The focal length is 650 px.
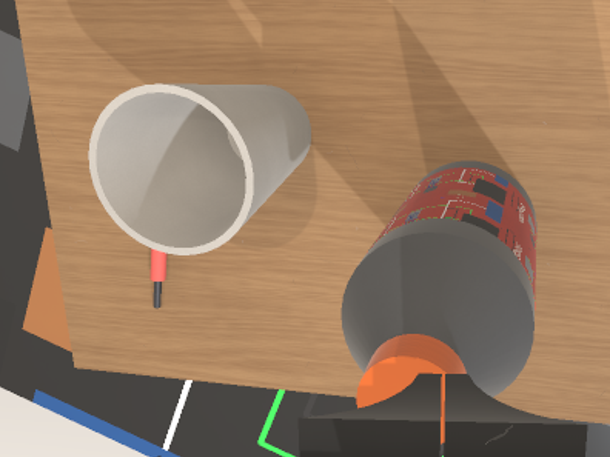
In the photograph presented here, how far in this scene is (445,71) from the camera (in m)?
0.30

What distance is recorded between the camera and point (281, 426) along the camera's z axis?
40.1 cm

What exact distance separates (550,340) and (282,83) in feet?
0.63

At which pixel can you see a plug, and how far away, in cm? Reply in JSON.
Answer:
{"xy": [157, 274], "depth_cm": 38.5}

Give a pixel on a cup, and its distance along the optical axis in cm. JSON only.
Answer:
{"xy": [194, 160], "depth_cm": 32.2}

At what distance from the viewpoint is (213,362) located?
15.80 inches

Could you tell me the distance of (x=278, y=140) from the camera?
28.2 centimetres

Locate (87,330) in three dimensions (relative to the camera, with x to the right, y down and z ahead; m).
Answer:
(-0.124, 0.060, 0.423)

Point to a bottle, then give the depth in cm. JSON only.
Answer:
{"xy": [447, 286], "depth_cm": 20.0}

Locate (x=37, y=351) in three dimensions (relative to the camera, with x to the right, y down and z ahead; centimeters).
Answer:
(-15.7, 7.5, 44.1)

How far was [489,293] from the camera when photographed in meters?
0.20

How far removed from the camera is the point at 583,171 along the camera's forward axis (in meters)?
0.29

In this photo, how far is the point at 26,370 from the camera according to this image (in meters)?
0.45

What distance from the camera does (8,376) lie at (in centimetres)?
45.5
